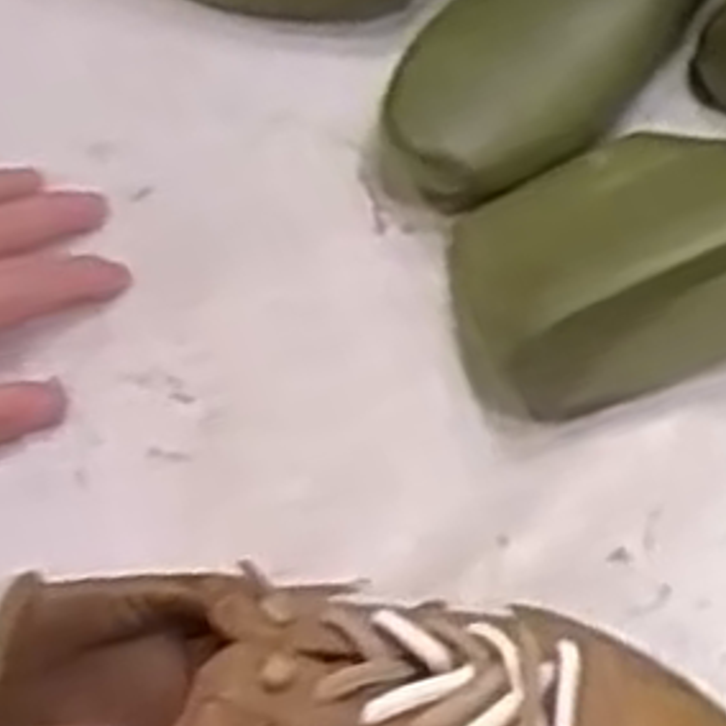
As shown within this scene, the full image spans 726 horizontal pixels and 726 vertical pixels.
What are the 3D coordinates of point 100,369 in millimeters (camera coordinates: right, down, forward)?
(-86, 1, 601)

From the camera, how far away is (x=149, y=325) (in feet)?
2.012

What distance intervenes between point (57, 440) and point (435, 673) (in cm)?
16.2

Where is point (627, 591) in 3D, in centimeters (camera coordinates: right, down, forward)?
(8.3, 7.2, 56.1)

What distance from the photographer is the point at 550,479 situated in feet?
1.909

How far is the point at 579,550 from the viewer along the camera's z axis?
565 mm

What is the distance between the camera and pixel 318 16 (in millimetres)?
680

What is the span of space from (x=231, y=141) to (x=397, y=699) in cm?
24.2

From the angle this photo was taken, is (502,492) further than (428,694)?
Yes

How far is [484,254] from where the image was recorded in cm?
60.5

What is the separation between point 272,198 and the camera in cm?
63.6

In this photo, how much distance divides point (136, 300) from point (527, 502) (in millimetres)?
152

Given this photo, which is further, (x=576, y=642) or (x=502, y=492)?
(x=502, y=492)

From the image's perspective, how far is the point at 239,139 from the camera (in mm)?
645

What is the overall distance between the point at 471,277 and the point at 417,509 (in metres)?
0.083

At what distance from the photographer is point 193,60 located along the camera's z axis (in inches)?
26.21

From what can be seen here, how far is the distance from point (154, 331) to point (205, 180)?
0.208 ft

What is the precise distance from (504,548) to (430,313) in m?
0.094

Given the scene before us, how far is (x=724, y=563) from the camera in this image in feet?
1.881

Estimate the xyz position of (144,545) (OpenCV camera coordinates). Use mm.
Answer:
(-67, 56, 569)
